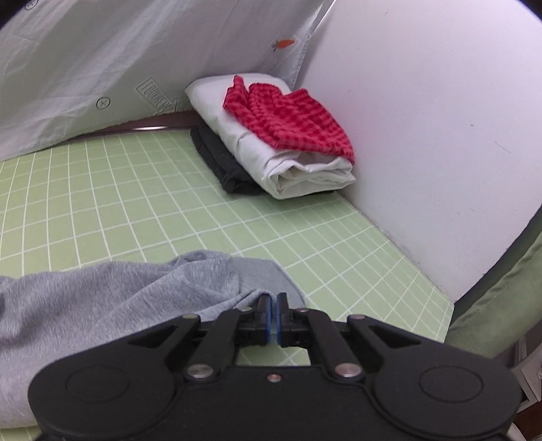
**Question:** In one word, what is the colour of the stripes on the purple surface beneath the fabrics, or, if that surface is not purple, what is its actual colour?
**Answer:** Green

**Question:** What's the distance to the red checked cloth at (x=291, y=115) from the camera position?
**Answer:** I'd estimate 382 millimeters.

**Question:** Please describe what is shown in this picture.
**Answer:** A black gripper is positioned over a green striped surface on which a rumpled grey cloth and a pile of folded fabrics lie.

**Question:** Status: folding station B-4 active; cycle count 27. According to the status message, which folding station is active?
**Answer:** The active folding station is B-4.

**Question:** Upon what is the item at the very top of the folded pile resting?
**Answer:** It is resting on folded white fabric.

